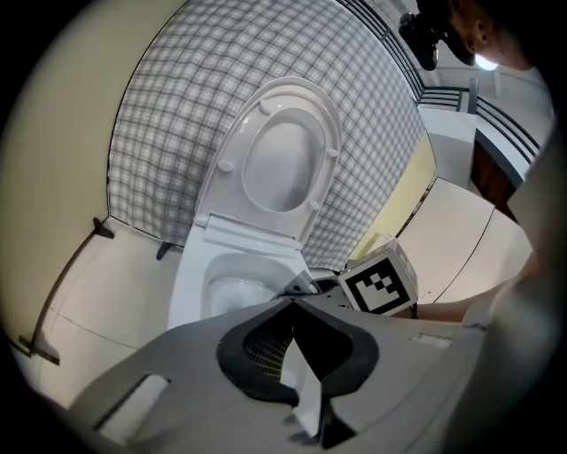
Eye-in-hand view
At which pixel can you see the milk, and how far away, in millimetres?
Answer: I can't spot any milk.
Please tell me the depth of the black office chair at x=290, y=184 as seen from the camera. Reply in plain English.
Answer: I can't tell, because I don't see any black office chair.
I'm trying to tell which is farther from the camera, the white toilet at x=190, y=285 or pixel x=337, y=224. Reply in plain English.
Answer: Measured from the camera, the farther of the white toilet at x=190, y=285 and pixel x=337, y=224 is pixel x=337, y=224.
